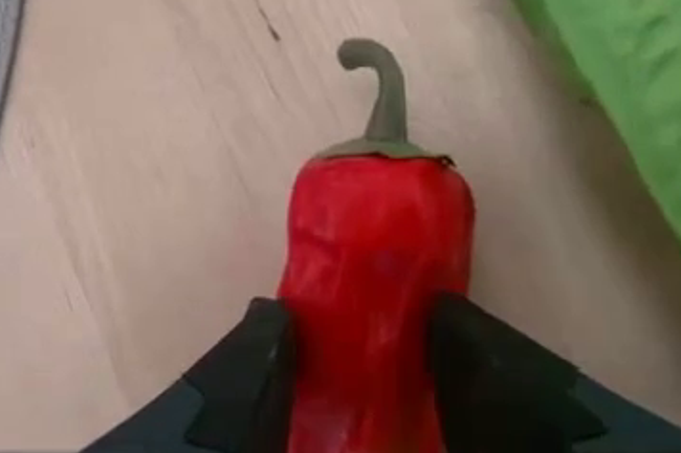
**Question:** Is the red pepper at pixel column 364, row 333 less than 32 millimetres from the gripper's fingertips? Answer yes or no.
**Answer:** yes

